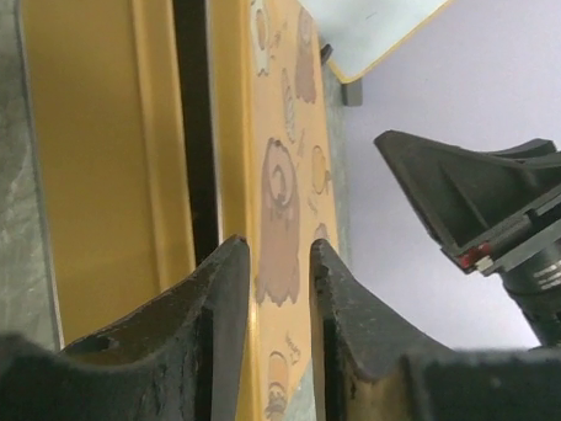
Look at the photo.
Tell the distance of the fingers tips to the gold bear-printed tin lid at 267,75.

It measures 7.4 cm.

